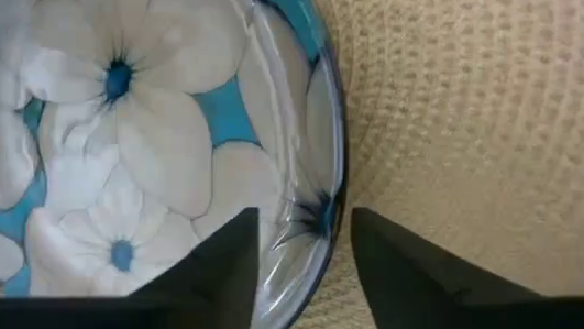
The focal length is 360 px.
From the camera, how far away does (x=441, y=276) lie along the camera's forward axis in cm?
6.5

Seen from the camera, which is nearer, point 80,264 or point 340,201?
point 340,201

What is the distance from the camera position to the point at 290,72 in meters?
0.117

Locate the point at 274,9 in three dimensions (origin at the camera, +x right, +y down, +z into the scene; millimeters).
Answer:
(-6, -50, 115)

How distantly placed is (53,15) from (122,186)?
85 mm

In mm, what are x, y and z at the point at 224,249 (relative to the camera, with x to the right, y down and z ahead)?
(-14, 18, 74)

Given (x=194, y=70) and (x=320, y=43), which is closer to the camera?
(x=320, y=43)

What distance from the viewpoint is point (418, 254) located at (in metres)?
0.075

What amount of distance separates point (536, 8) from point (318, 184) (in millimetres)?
83

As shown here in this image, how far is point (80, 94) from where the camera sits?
15.9cm

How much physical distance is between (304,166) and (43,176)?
0.468 feet

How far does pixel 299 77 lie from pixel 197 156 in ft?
0.184

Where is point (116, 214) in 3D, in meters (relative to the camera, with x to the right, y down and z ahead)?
(-0.083, 0.023, 0.164)

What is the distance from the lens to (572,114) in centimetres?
11.0

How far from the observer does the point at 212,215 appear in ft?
0.476

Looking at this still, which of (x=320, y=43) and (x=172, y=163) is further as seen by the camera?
(x=172, y=163)

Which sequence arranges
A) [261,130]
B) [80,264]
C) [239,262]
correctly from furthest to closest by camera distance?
1. [80,264]
2. [261,130]
3. [239,262]

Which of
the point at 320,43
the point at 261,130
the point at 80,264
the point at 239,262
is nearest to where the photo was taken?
the point at 239,262

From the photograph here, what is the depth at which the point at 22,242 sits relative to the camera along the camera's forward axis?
0.588ft

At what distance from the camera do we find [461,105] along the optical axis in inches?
4.69

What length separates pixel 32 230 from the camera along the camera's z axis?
0.179 m

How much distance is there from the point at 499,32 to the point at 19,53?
0.672ft

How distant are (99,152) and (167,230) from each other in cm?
5.0
